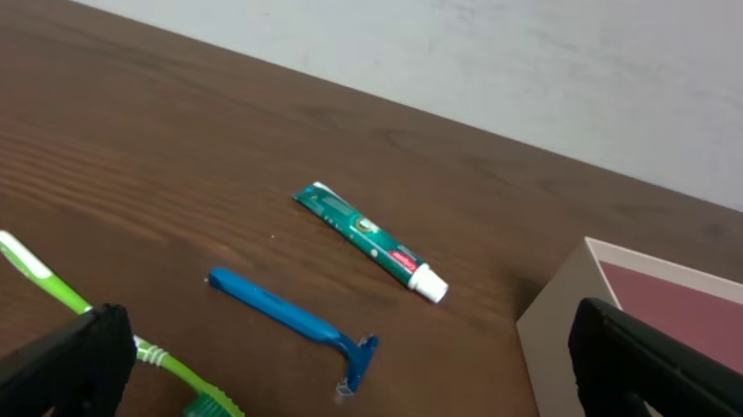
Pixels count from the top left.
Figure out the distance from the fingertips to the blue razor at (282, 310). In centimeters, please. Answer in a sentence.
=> The blue razor at (282, 310) lies roughly 20.1 cm from the fingertips.
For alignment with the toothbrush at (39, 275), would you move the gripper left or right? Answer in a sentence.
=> In this image, the toothbrush at (39, 275) sits on the gripper's left.
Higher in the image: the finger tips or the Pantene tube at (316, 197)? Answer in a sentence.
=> The Pantene tube at (316, 197) is higher in the image.
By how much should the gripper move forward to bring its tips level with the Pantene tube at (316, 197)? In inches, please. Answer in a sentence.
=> Measured along the approach axis, the fingertips are short of the Pantene tube at (316, 197) by 10.4 in.
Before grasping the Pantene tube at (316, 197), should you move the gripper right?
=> No
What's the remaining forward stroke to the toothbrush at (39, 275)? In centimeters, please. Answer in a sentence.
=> Looking down the gripper's axis, the fingertips are behind the toothbrush at (39, 275) by 13.8 cm.
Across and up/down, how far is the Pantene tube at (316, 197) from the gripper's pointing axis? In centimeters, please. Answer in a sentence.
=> The in-plane displacement from the gripper axis to the Pantene tube at (316, 197) amounts to 2.1 cm to the left and 12.5 cm down.
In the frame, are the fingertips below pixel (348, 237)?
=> Yes.
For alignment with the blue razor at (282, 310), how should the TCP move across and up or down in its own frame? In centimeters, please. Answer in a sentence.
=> To center the blue razor at (282, 310) on the tool axis, the gripper moves 3.6 cm to the left and 13.5 cm down.
